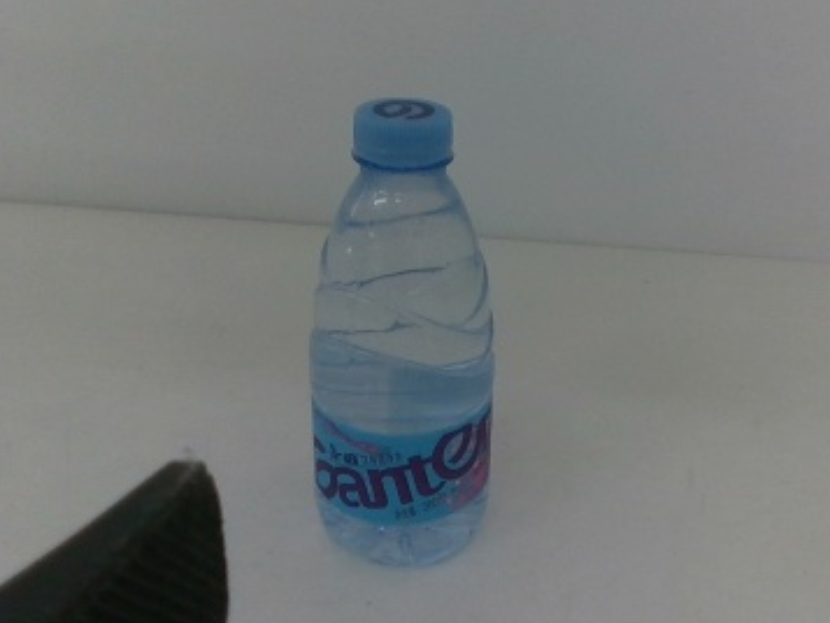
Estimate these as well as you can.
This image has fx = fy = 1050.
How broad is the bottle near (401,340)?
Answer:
6.0 cm
